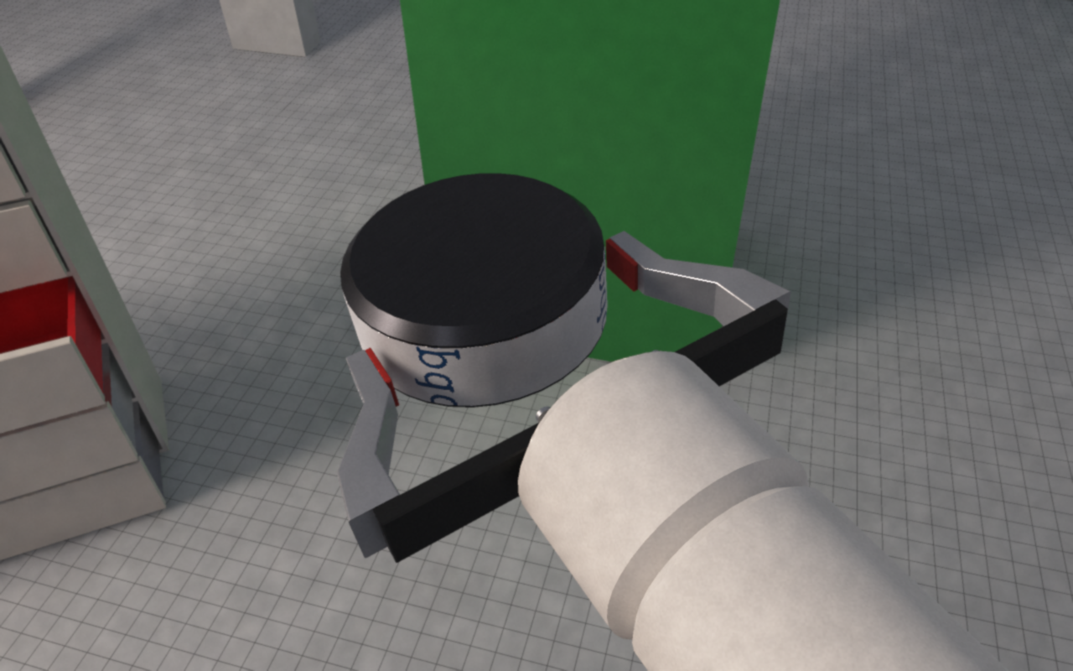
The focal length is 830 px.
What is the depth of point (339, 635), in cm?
99.6
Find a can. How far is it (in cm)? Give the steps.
Position in the image: (478, 288)
Edge pixels: (347, 304), (606, 276)
Span in the image = √((606 − 347)² + (304 − 276)²) = 261 px
Physical span ≈ 7.9 cm
Distance from the camera = focal length × physical span ÷ span in the image = 830 × 7.9 ÷ 261 = 25.1 cm
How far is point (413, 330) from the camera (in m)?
0.241
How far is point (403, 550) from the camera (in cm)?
21.3
